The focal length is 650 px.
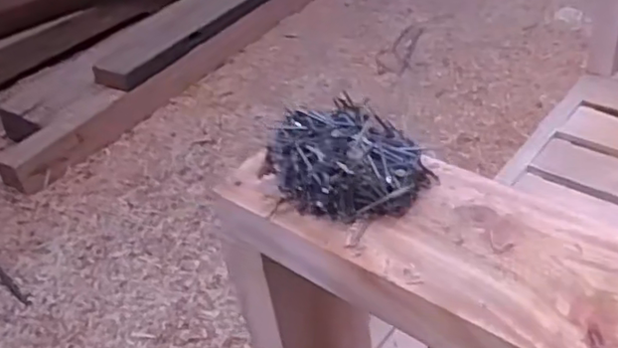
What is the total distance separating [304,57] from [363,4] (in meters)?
0.422

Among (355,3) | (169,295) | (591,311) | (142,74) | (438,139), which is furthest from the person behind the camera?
(355,3)

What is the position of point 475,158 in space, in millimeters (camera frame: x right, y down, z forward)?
(365, -34, 1397)

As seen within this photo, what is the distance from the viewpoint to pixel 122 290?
1173mm

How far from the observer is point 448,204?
1.117 feet

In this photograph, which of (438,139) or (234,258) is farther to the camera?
(438,139)

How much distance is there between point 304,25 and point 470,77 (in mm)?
579

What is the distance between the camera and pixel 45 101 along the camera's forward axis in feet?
5.046

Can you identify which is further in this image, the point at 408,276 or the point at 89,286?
the point at 89,286

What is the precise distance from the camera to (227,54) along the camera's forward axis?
1852 millimetres

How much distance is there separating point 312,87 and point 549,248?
4.621ft

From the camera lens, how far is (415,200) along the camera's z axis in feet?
1.137

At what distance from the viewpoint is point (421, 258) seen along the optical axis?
31.0 centimetres

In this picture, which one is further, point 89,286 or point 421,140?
point 421,140

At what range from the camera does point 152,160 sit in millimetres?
1486

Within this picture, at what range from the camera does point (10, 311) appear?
1.126 metres

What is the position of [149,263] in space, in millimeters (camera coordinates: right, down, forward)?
(-291, 164, 1209)

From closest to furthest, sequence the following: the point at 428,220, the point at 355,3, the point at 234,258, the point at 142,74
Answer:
the point at 428,220 → the point at 234,258 → the point at 142,74 → the point at 355,3

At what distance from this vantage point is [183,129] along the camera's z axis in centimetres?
155.9

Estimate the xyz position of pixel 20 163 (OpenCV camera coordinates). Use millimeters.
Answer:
(-609, -23, 1409)

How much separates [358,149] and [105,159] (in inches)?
48.95

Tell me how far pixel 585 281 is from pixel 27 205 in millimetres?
1301

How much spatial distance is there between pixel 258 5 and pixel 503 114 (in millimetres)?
894
